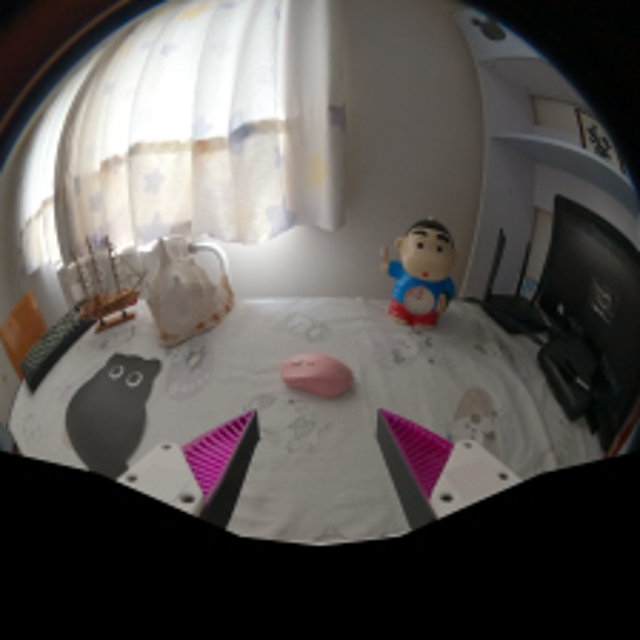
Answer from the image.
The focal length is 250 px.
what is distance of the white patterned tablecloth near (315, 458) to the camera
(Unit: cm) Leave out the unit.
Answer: 27.7
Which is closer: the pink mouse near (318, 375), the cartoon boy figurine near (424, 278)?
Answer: pink mouse
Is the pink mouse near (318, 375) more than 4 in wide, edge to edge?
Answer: No.
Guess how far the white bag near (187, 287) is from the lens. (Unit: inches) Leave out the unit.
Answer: 16.5
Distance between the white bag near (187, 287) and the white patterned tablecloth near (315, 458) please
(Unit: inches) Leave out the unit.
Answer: 14.5
